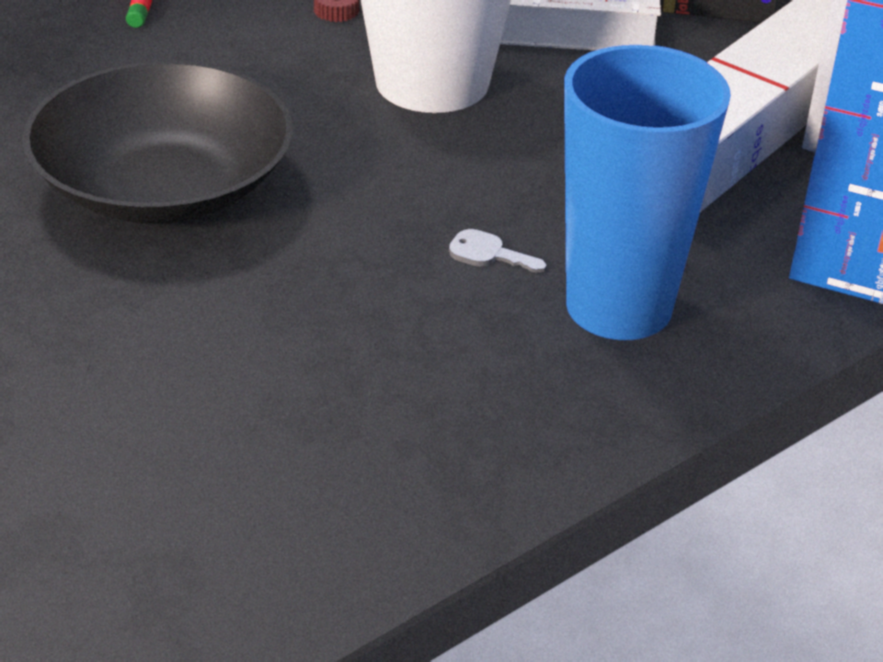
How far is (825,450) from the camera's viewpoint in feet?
6.230

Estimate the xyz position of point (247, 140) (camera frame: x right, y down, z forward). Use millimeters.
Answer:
(-94, -93, 821)

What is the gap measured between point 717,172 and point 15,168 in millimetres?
337

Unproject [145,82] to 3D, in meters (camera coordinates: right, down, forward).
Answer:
(-0.146, -0.123, 0.836)

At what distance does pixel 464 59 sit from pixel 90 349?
0.252 m

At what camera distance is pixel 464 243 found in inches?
30.74

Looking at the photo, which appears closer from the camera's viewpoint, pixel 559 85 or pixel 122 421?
pixel 122 421

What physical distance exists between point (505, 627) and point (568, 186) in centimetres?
104.6

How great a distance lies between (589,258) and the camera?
0.708 meters

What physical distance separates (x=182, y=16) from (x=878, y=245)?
0.411 m

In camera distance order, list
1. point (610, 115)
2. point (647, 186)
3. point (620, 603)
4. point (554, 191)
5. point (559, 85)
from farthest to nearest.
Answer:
point (620, 603) > point (559, 85) > point (554, 191) > point (610, 115) > point (647, 186)

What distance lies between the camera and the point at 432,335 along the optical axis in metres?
0.730

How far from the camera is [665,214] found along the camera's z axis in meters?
0.684

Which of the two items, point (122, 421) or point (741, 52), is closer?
point (122, 421)

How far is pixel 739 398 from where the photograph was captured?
70.5 cm

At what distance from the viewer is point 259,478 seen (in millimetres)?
659

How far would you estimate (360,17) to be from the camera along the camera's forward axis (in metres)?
0.942
